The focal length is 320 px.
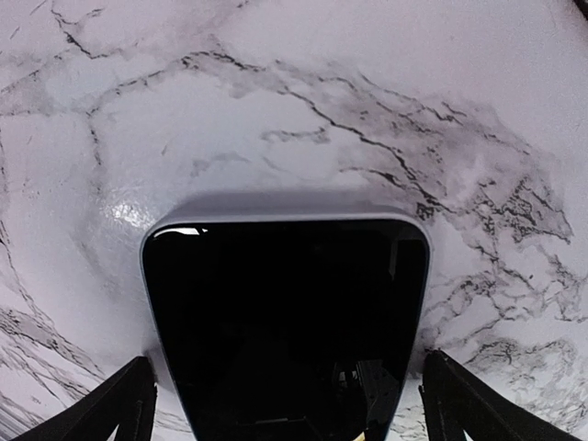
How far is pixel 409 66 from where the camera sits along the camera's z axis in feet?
0.222

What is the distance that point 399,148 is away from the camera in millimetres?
74

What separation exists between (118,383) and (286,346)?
0.049 m

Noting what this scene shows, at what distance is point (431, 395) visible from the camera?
0.087m

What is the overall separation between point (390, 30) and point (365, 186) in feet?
0.130

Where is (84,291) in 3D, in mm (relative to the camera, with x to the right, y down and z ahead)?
(-64, 23, 85)

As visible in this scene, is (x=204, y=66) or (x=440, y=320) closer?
(x=204, y=66)

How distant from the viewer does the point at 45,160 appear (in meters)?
0.073

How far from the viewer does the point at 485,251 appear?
0.082 m

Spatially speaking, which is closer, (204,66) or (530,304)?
(204,66)

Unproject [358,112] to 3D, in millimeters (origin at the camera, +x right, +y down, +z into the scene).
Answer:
(17, -25, 71)

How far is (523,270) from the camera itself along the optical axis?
0.085 meters

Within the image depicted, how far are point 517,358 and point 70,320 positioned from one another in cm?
17.1

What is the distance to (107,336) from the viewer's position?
0.090 meters

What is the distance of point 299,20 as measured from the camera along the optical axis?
6.5 centimetres

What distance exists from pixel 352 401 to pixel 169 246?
2.81 inches

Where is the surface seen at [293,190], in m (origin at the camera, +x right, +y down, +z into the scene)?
(0.002, -0.007, 0.076)

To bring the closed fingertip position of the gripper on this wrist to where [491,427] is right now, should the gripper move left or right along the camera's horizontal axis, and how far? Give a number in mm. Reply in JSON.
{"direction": "right", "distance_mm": 48}

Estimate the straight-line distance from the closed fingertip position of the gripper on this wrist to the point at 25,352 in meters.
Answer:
0.113

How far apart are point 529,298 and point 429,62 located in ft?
0.288

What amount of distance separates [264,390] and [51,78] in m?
0.109

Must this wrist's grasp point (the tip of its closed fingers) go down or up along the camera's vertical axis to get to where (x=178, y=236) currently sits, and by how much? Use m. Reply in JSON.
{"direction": "up", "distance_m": 0.048}

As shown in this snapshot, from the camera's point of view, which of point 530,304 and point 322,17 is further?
point 530,304

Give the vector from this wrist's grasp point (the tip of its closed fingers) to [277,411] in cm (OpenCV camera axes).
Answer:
(-0.4, 0.9, -0.7)

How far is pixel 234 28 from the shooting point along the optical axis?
6.5 cm
